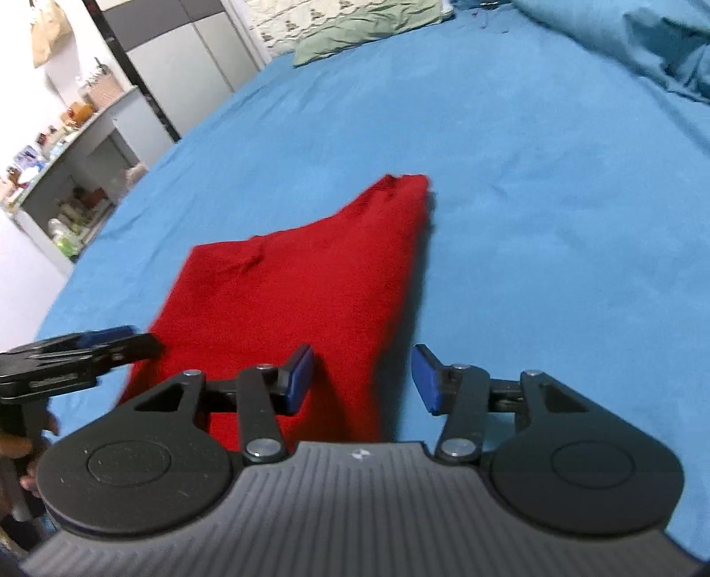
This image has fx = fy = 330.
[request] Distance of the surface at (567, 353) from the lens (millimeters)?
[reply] 159 millimeters
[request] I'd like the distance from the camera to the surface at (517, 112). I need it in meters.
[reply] 0.350 meters
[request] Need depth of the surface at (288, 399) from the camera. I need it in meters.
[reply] 0.094 meters
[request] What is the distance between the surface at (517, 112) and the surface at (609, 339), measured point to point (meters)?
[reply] 0.326 meters
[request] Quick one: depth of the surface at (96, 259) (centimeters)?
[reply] 57.5 centimeters
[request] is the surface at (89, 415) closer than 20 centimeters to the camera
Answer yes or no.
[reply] No
